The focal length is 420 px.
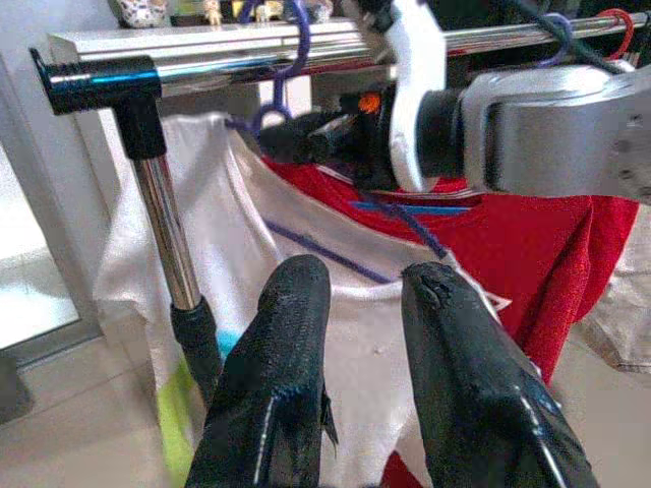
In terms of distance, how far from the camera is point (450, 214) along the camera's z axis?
1.419 ft

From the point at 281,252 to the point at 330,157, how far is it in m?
0.24

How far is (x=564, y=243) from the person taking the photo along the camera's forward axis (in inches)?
16.99

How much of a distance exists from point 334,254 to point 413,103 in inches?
10.30

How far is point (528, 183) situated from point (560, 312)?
1.040 ft

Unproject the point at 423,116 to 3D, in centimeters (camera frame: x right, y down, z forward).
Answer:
(4.8, -6.6, 21.5)

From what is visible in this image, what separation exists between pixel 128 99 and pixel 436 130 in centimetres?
17.9

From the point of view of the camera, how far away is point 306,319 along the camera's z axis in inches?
2.78

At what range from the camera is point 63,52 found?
30.64 inches

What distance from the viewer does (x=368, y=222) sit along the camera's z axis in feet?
1.45

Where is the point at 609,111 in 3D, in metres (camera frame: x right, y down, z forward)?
(0.118, -0.056, 0.175)

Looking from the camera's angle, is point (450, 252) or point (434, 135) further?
point (450, 252)

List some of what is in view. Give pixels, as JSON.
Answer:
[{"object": "hook", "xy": [304, 42]}]

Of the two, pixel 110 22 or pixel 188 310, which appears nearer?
pixel 188 310

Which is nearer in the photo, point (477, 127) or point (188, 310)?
point (477, 127)

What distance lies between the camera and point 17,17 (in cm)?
86.2

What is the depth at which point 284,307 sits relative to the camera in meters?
0.07

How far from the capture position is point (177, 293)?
33.1 cm
